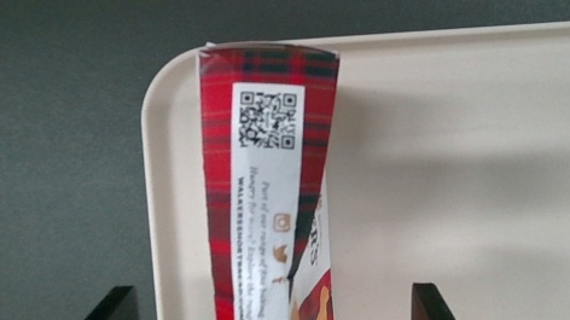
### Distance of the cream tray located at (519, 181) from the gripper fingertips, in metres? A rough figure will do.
0.14 metres

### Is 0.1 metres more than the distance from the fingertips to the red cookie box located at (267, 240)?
yes

